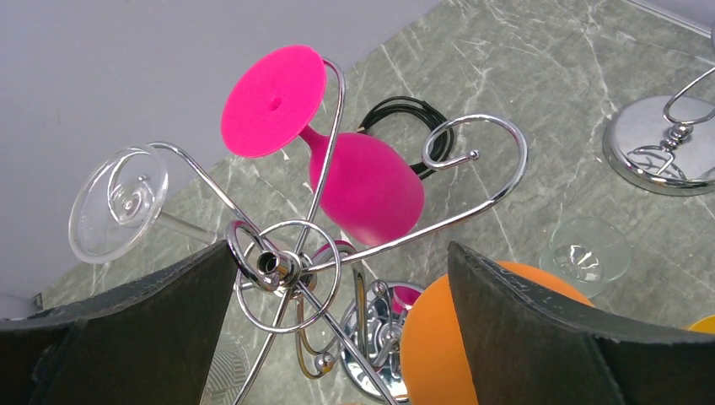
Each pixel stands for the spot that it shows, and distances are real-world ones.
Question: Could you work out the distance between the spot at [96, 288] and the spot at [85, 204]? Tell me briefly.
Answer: Somewhere around 20.7 in.

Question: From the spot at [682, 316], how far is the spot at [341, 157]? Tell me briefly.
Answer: roughly 16.4 in

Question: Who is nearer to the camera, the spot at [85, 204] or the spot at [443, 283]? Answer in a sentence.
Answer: It's the spot at [443, 283].

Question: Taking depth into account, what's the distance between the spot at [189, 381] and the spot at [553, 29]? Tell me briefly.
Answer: approx 28.4 in

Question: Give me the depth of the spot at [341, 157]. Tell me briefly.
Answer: Close to 10.8 in.

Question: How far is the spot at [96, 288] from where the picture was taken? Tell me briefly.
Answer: Roughly 24.5 in.

